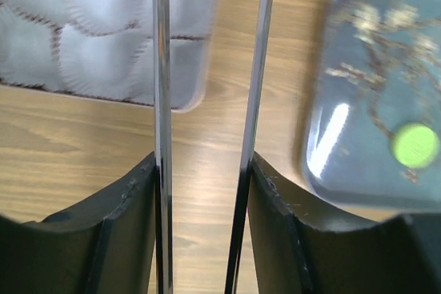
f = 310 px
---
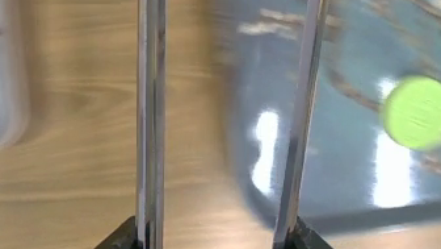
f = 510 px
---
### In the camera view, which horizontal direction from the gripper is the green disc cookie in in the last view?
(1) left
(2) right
2

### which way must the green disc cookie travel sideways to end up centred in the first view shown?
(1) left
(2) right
1

